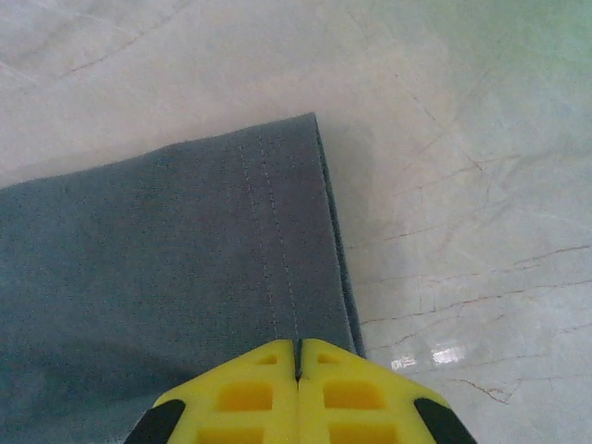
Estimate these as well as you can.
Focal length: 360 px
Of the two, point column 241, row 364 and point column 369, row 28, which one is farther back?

point column 369, row 28

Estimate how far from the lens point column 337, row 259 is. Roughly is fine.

11 cm

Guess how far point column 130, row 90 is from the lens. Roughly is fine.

12 cm

